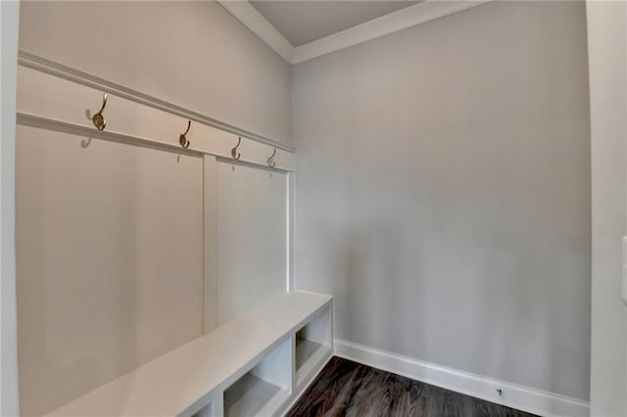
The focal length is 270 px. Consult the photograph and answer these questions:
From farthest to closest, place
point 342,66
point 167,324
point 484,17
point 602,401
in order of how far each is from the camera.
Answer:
1. point 342,66
2. point 484,17
3. point 167,324
4. point 602,401

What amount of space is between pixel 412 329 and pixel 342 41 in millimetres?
2114

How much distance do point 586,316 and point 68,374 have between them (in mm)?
2328

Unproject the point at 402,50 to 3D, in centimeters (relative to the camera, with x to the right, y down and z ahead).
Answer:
(60, -108, 180)

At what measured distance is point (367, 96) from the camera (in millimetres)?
1918

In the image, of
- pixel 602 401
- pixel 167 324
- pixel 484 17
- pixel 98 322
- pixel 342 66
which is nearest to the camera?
pixel 602 401

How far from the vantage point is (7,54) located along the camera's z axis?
367 mm

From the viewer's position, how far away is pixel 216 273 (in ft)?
5.02

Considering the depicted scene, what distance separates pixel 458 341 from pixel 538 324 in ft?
1.41

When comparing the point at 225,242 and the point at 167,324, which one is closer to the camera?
the point at 167,324

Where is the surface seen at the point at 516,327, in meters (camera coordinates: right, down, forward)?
(1.14, 0.67, 1.49)

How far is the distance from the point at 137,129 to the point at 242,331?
3.81 feet

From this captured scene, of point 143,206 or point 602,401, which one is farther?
point 143,206

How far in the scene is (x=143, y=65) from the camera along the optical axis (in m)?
1.19

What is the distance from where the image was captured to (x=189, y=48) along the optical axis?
1.39m

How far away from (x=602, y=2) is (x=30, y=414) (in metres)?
2.04

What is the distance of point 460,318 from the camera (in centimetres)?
163

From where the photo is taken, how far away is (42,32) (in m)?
0.90

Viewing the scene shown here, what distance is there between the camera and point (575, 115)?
1357 millimetres

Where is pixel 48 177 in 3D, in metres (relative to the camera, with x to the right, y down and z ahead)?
(-0.93, -0.11, 0.93)

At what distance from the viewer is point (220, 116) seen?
1.56m

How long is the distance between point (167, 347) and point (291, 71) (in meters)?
2.13

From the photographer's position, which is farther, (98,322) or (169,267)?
(169,267)
